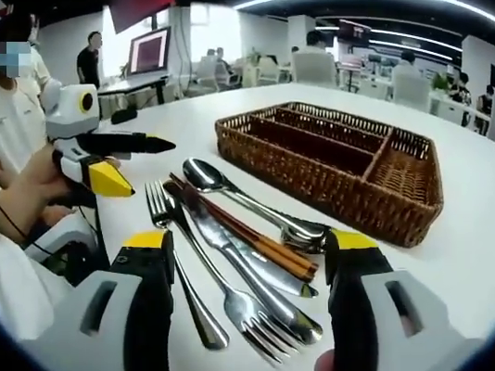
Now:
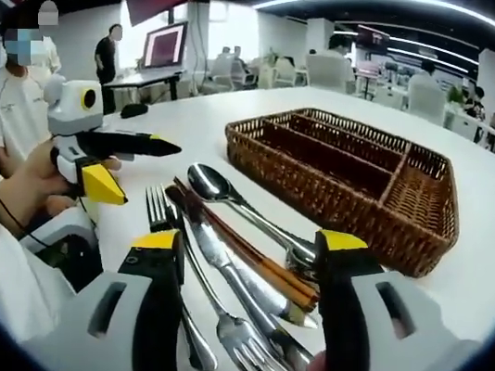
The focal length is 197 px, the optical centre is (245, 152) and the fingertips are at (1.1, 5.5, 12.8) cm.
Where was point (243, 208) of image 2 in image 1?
[238, 195]
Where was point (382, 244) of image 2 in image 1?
[370, 217]
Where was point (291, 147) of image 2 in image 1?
[278, 138]
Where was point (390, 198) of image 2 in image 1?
[375, 178]
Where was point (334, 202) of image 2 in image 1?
[320, 183]
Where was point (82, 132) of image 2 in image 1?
[82, 134]
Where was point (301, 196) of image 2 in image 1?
[290, 180]
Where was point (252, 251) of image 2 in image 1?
[250, 232]
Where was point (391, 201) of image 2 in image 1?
[377, 181]
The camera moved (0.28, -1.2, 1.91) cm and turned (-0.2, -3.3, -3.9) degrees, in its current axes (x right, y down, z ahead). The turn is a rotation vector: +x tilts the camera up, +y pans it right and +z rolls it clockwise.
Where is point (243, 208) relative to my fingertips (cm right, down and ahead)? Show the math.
Match in image 1: (238, 195)
Lens distortion: small
Corrected for the turn = (238, 195) rotated by (0.2, 3.3, 3.9) degrees = (246, 194)
Parallax in y = 194 - 208 = -14 px
Pixels from centre = 194 - 152 = 42 px
Depth = (focal length · move down - pixels from centre · move ahead) / parallax = (197 · (-1.2) - 42 · 1.91) / (-14) = (-236.4 - 80.22) / (-14) = -316.62 / (-14) = 22.6 cm
Right of the camera ≈ -0.2 cm
Down from the camera ≈ 6.7 cm
From the fingertips = (right, down, depth) - fingertips = (-0.2, 6.7, 22.6) - (1.1, 5.5, 12.8) = (-1.3, 1.2, 9.8) cm
Between the fingers? no
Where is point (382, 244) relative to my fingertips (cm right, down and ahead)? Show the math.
Match in image 1: (370, 217)
Lens distortion: too large to triangulate
Estimated depth ≈ 13.6 cm
Right of the camera ≈ 12.8 cm
Down from the camera ≈ 8.7 cm
From the fingertips = (right, down, depth) - fingertips = (12.8, 8.7, 13.6) - (1.1, 5.5, 12.8) = (11.7, 3.2, 0.8) cm
Between the fingers? no
